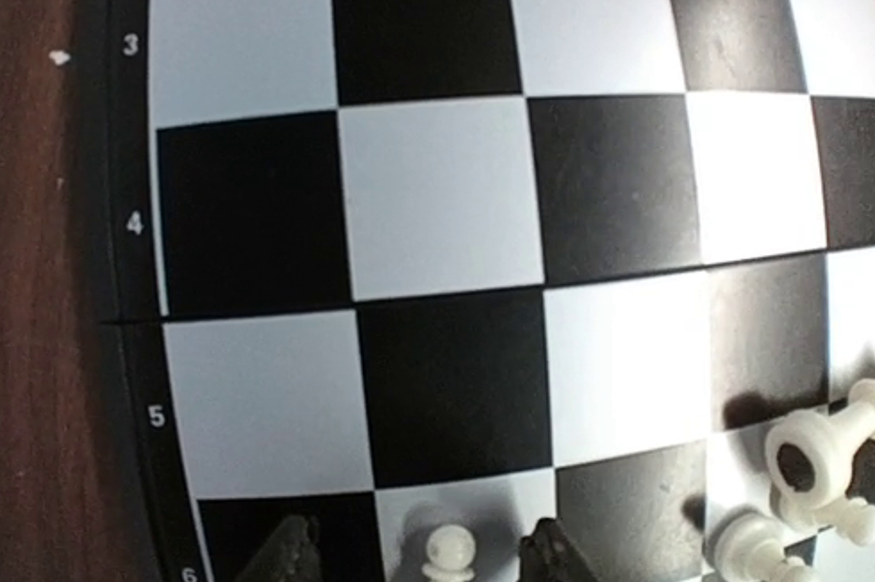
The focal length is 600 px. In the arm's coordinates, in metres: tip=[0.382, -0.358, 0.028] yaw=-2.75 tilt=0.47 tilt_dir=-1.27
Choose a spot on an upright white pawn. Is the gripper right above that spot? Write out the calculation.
Upright white pawn: at (449, 575)
Where the gripper would land: (420, 538)
Gap right in the image: about 0.005 m
Gap up in the image: about -0.006 m
Image right, in the arm's axes = (cos(yaw), sin(yaw)) = (cos(-2.75), sin(-2.75)) = (-0.924, -0.382)
Image up, in the arm's axes = (-sin(yaw), cos(yaw)) = (0.382, -0.924)
Move = gap right * image right + gap up * image up = 0.005 * (-0.924, -0.382) + (-0.006) * (0.382, -0.924) = (-0.007, 0.004) m
Goal = tip + move = (0.382, -0.358) + (-0.007, 0.004) = (0.375, -0.354) m
Length of the move = sqrt((-0.007)^2 + 0.004^2) = 0.008 m
Lined up (within 0.02 m)? 0.008 < 0.02, so yes
